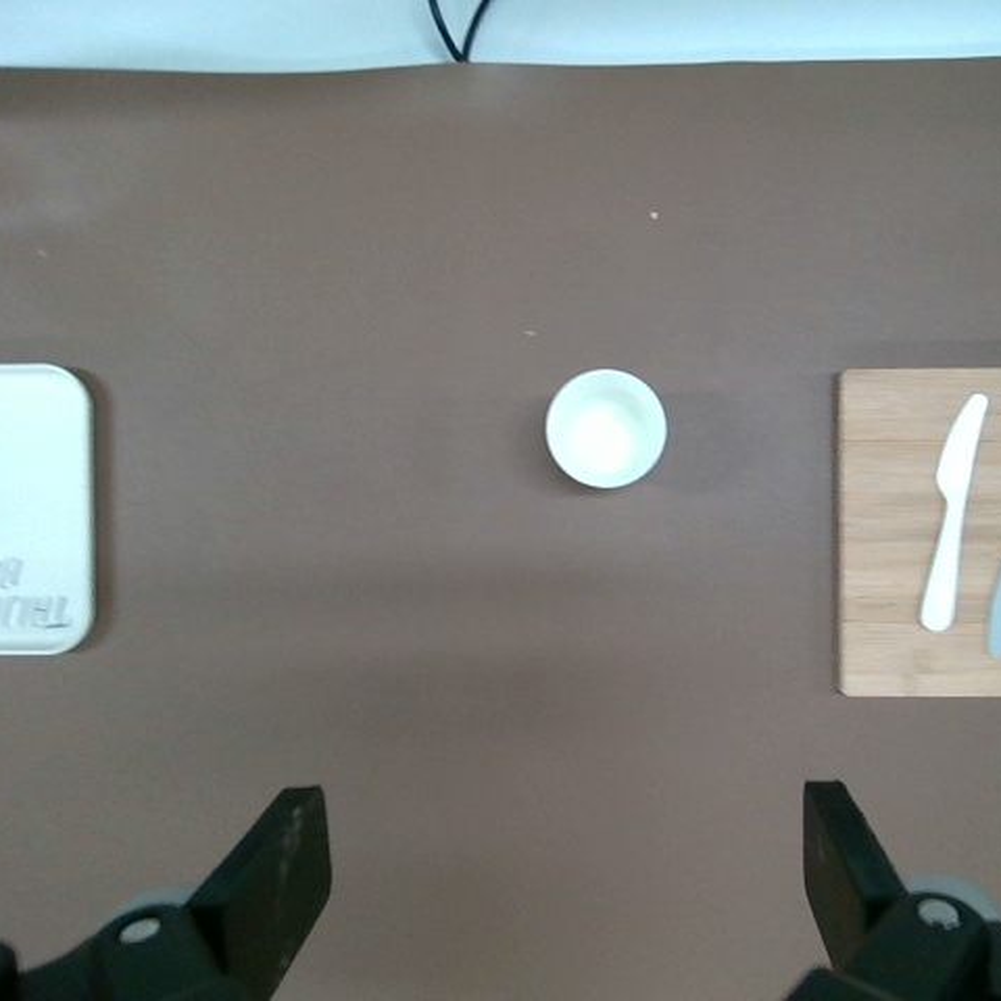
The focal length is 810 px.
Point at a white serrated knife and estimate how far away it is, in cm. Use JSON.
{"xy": [962, 438], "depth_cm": 57.9}
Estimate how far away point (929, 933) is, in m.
0.099
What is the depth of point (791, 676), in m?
0.598
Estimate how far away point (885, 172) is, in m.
0.595
